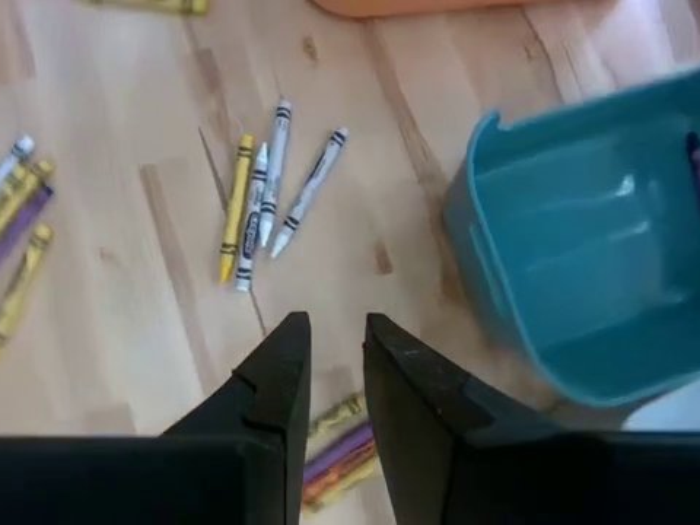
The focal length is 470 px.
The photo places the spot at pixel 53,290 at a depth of 268 mm.
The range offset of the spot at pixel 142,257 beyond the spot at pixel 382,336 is 184 mm.
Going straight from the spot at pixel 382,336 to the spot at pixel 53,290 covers 254 mm.
